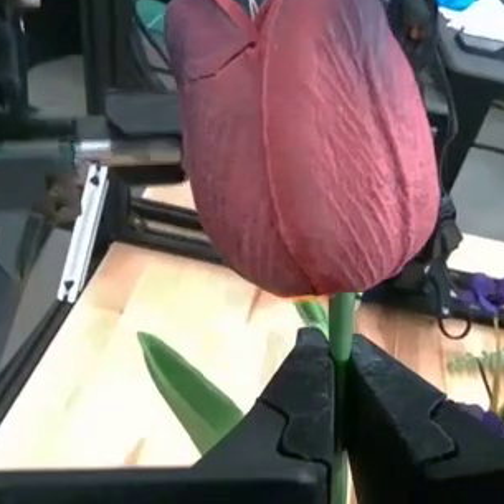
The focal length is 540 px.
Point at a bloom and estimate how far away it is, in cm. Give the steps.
Position in the image: (308, 128)
Edges: (182, 150), (425, 111)
Size in pixels = √((425 − 182)² + (150 − 111)²) = 246 px
Actual size ≈ 3.8 cm
Distance = focal length × actual size / size in pixels = 540 × 3.8 / 246 = 8.3 cm
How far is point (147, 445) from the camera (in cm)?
47.6
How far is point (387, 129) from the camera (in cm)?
7.9
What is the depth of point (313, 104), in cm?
7.6
